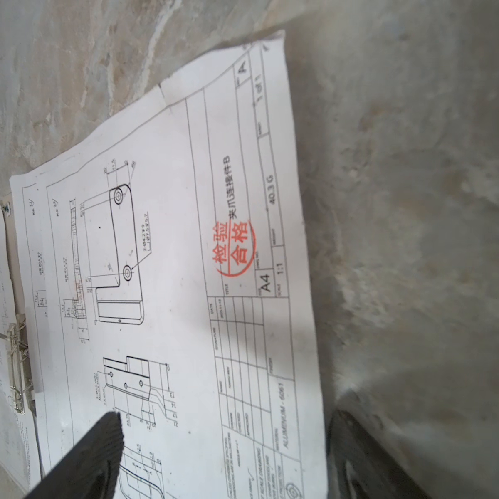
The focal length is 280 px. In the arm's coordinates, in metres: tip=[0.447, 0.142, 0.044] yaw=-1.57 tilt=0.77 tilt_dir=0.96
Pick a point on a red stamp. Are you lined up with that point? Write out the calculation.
Red stamp: at (235, 250)
Where the gripper would land if it went straight down: (261, 395)
Error right in the picture ≈ -0.011 m
Error up in the picture ≈ 0.055 m
Picture right, in the arm's axes = (cos(yaw), sin(yaw)) = (cos(-1.57), sin(-1.57)) = (0.001, -1.000)
Picture up, in the arm's axes = (-sin(yaw), cos(yaw)) = (1.000, 0.001)
Move = error right × picture right + error up × picture up = -0.011 × (0.001, -1.000) + 0.055 × (1.000, 0.001) = (0.055, 0.011) m
Target = tip + move = (0.447, 0.142) + (0.055, 0.011) = (0.502, 0.153) m
Length of the move = √(0.055² + 0.011²) = 0.056 m
Lined up (within 0.02 m)? 0.056 ≥ 0.02, so no
